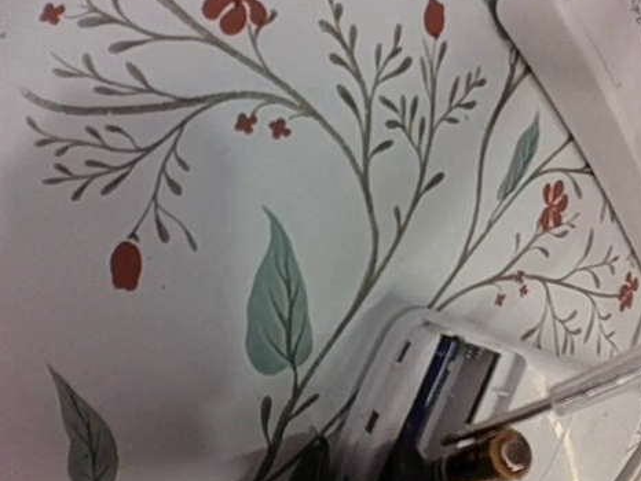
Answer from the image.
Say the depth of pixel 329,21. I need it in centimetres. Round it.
8

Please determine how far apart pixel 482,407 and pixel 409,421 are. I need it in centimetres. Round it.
2

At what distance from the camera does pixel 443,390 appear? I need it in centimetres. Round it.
9

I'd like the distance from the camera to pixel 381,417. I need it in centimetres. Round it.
9

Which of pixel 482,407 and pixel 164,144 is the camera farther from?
pixel 482,407

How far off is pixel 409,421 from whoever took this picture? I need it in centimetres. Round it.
9

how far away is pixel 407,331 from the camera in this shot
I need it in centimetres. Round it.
9

